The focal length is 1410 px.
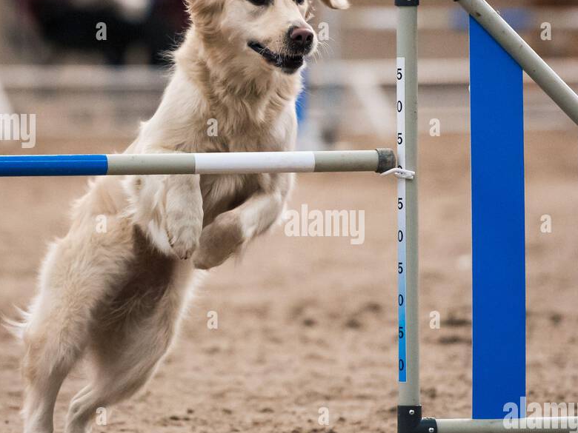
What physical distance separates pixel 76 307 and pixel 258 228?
0.65 metres

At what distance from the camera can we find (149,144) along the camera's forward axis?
4624 mm

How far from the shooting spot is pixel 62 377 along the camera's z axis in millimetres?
4674

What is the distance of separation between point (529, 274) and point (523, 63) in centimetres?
445

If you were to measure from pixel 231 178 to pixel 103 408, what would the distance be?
922mm

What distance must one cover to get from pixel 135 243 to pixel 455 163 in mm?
8318

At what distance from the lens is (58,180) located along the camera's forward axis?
12.6 metres

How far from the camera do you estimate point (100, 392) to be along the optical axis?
4.83 m

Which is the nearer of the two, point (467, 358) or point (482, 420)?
point (482, 420)

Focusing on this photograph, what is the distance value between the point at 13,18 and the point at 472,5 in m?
11.9

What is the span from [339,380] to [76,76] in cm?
801

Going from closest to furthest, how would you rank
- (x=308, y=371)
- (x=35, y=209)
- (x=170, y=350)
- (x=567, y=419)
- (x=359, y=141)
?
(x=567, y=419) → (x=170, y=350) → (x=308, y=371) → (x=35, y=209) → (x=359, y=141)

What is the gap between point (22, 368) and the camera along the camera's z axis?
186 inches

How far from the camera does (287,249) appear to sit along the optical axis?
9571 mm

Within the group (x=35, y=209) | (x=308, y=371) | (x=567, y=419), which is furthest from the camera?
(x=35, y=209)

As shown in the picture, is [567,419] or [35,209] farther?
[35,209]

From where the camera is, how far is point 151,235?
460 cm

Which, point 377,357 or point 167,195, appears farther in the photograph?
point 377,357

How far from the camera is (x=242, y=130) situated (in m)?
4.66

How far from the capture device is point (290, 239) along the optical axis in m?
9.96

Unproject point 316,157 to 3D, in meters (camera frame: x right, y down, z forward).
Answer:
(0.08, -0.17, 4.09)

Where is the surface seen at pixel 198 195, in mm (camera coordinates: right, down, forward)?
(-287, -68, 4481)

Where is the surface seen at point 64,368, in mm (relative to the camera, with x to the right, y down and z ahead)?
(-737, 500, 4656)
